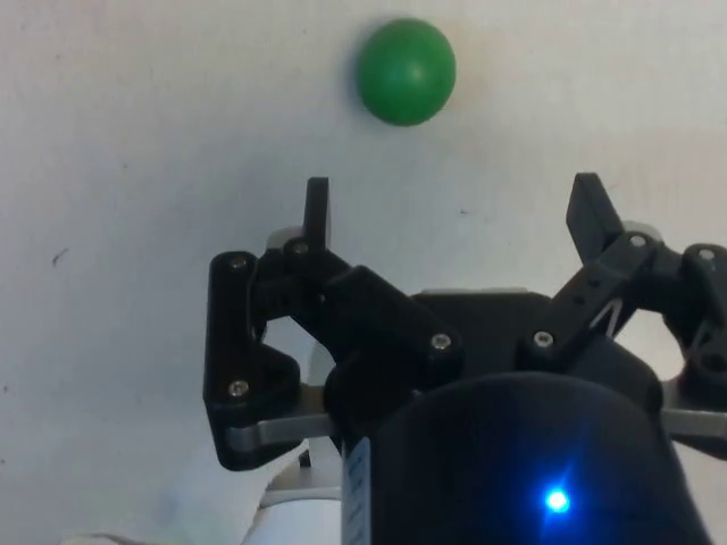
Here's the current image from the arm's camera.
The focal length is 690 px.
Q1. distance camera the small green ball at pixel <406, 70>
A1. about 28.4 cm

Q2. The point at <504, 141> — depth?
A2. about 34.9 cm

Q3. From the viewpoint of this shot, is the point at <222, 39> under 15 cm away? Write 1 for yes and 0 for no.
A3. 0

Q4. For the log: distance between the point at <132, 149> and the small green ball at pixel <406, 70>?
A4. about 14.8 cm

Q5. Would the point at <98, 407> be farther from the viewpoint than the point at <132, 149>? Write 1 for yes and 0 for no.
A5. 1

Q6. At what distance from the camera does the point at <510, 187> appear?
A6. about 36.8 cm

